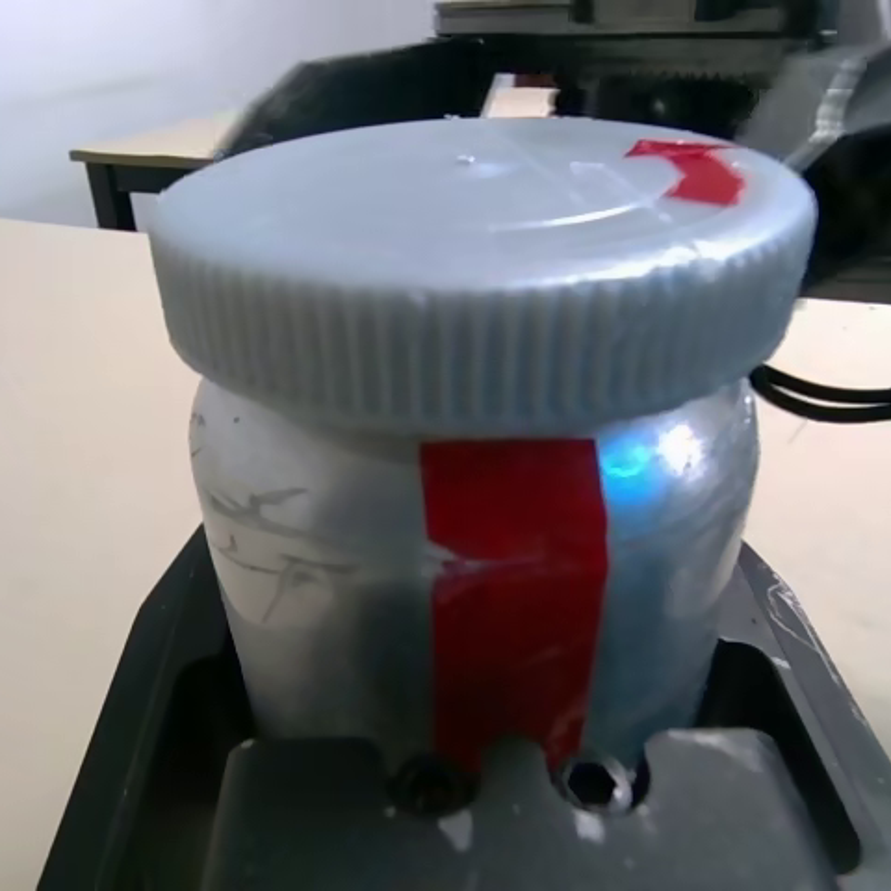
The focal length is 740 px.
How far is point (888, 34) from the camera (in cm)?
12.7
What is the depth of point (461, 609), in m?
0.060
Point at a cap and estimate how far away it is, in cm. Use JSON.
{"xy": [472, 277], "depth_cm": 5.0}
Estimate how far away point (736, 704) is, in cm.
7.8
